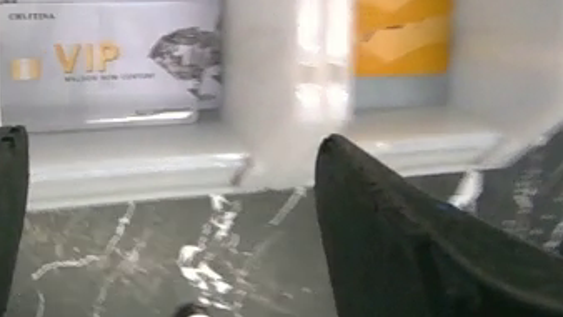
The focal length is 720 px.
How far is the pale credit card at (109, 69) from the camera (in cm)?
30.8
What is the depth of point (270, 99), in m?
0.27
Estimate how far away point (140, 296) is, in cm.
33.0
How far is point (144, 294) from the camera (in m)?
0.33
